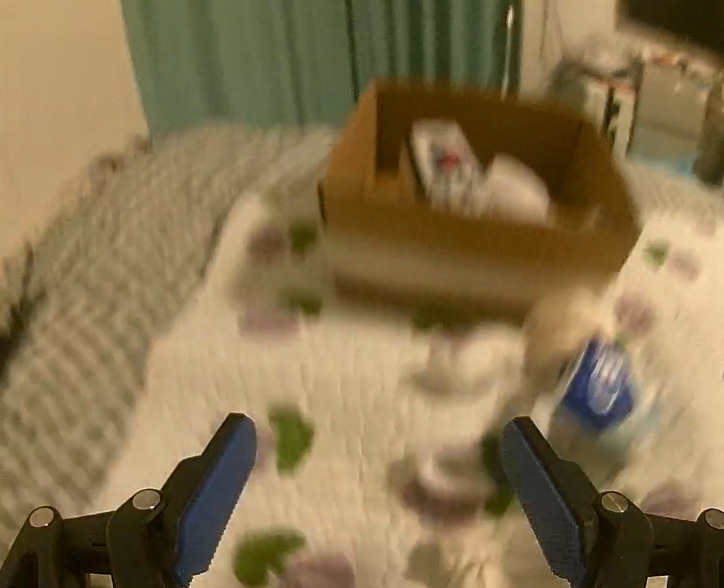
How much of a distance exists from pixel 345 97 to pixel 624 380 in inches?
78.70

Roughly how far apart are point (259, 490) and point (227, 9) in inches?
46.26

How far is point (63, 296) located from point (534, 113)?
473 mm

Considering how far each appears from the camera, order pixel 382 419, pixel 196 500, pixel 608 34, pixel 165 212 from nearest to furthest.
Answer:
pixel 196 500 < pixel 382 419 < pixel 165 212 < pixel 608 34

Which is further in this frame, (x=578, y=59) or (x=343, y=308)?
(x=578, y=59)

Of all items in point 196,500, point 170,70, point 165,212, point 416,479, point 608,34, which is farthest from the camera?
point 608,34

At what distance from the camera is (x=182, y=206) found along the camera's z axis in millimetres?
384

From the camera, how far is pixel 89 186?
50.8 cm

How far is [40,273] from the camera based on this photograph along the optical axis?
0.354 metres

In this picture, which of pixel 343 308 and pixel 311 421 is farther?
pixel 343 308

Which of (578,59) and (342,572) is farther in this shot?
(578,59)

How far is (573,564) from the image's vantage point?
2.28 inches

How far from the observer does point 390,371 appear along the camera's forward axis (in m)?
0.250

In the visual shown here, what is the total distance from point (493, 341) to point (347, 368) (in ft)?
0.326

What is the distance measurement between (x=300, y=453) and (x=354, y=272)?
12.7cm

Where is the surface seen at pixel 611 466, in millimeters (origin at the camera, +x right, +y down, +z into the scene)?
(140, 95, 173)

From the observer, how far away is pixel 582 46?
1479 millimetres

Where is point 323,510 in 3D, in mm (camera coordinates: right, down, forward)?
(-22, 118, 193)

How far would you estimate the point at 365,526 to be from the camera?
0.615 ft

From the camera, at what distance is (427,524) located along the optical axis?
0.186 meters

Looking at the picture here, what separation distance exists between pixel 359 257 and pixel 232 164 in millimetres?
324

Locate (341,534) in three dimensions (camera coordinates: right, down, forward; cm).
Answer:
(-1.2, 12.9, 18.5)

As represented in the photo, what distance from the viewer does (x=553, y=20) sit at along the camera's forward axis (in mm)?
1454
